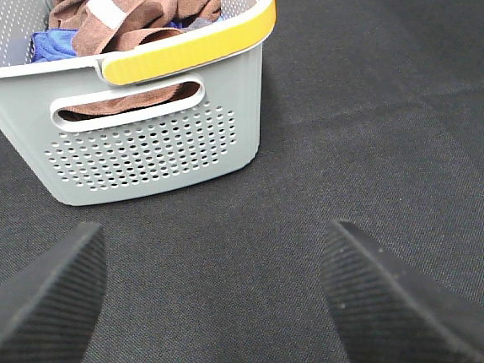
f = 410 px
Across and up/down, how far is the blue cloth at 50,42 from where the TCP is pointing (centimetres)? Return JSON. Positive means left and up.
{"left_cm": 18.6, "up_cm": 0.6}

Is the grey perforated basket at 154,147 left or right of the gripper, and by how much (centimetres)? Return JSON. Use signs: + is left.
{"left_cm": 5.0}

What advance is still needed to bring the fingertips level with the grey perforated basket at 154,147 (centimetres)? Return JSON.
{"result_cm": 25.6}

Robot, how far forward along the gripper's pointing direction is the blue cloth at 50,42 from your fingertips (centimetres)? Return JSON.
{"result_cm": 40.6}

